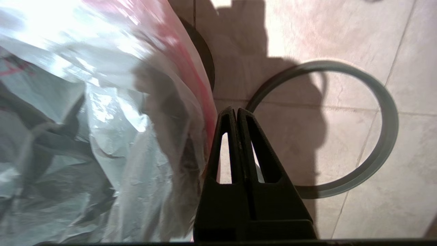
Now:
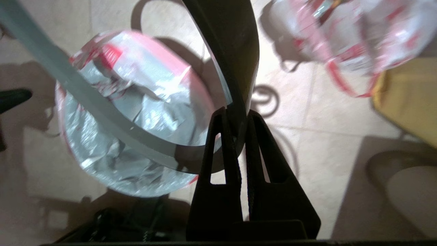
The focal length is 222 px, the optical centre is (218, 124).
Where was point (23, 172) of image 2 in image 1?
out of view
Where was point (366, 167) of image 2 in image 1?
out of view
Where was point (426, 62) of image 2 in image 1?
out of view
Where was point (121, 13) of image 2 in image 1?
out of view
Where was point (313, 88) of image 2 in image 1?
[408, 33]
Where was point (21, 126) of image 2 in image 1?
out of view
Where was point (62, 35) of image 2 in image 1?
out of view
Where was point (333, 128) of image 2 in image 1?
out of view
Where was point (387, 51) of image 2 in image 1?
out of view
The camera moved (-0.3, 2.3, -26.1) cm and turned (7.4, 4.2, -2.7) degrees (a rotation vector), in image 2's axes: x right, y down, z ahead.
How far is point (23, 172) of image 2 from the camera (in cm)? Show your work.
In image 1: out of view, so can't triangulate
Estimated depth ~ 72.7 cm
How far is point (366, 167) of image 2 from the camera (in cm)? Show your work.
In image 1: out of view, so can't triangulate
Estimated depth ~ 66.8 cm
